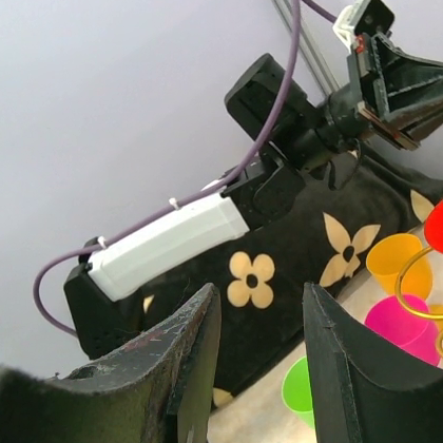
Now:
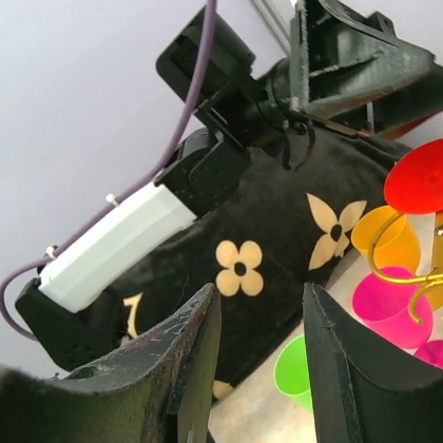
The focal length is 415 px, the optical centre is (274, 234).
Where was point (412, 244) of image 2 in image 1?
[426, 274]
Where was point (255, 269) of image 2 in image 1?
[267, 282]
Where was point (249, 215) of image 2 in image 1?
[265, 229]
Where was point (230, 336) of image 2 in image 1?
[235, 346]
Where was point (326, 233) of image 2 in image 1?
[338, 253]
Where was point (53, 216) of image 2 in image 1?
[72, 212]
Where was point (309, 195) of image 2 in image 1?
[325, 215]
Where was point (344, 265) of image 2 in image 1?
[353, 286]
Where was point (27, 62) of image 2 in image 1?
[65, 61]
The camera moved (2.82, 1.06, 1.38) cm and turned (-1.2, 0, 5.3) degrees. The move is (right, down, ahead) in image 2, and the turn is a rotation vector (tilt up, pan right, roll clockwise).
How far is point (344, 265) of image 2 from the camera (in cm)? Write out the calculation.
In image 1: (353, 286)
Lens distortion: small
Corrected for the turn = (353, 286) rotated by (1.2, 0, -5.3) degrees = (357, 270)
Parallax in x = 357 − 344 = 13 px
Pixels from centre = 357 − 274 = 83 px
Depth = (focal length × move right − pixels from centre × move ahead) ÷ parallax = (415 × 2.82 − 83 × 1.38) ÷ 13 = (1170.3 − 114.54) ÷ 13 = 1055.76 ÷ 13 = 81.2 cm
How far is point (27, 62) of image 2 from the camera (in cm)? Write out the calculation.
In image 1: (65, 61)
Lens distortion: small
Corrected for the turn = (65, 61) rotated by (1.2, 0, -5.3) degrees = (48, 71)
Parallax in x = 48 − 27 = 21 px
Pixels from centre = 48 − 274 = -226 px
Depth = (focal length × move right − pixels from centre × move ahead) ÷ parallax = (415 × 2.82 − (-226) × 1.38) ÷ 21 = (1170.3 − (-311.88)) ÷ 21 = 1482.18 ÷ 21 = 70.6 cm
